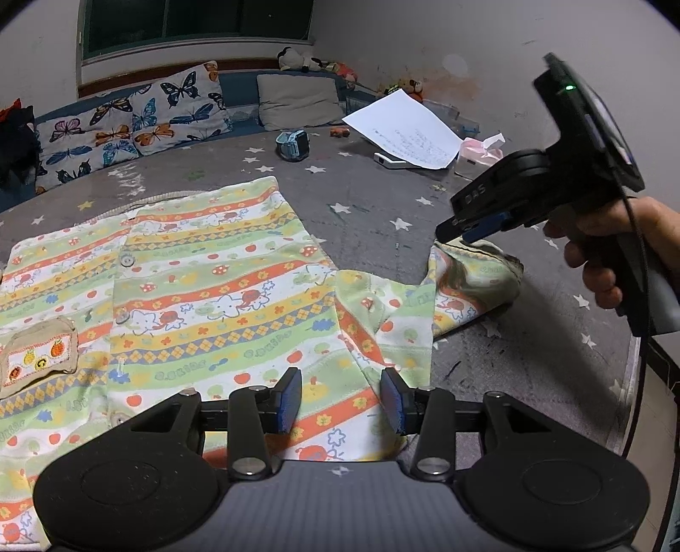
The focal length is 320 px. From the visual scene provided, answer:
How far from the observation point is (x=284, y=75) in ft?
5.523

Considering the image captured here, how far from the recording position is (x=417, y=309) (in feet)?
0.705

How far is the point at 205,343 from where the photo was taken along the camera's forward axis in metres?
0.189

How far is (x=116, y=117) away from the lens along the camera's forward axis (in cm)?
114.6

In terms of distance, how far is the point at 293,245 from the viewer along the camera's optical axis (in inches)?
10.62

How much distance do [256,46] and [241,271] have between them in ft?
9.072

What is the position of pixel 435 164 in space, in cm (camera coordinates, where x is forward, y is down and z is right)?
(48.2, -22.5, 15.6)

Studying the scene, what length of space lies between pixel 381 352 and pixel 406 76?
7.638 ft

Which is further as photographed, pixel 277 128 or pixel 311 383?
pixel 277 128

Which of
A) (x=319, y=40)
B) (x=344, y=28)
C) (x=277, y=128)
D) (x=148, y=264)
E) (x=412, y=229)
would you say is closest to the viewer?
(x=148, y=264)

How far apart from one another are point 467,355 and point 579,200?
0.440ft

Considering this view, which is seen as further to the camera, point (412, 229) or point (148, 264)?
point (412, 229)

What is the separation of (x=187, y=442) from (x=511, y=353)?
229mm

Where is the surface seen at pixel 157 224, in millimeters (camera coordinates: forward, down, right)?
(276, -75, -188)

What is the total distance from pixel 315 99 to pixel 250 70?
1.745ft

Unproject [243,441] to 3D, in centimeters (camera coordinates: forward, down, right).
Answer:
(7.0, 3.5, -2.4)

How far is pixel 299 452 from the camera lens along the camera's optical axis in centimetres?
14.4

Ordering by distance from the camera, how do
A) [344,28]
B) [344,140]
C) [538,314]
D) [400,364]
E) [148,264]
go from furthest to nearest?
[344,28] > [344,140] > [538,314] > [148,264] > [400,364]

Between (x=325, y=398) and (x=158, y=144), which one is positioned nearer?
(x=325, y=398)

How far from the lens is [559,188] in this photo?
0.153 meters

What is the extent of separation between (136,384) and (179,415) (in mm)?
107

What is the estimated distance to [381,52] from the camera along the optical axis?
1.846m

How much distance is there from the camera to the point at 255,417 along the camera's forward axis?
0.082 metres
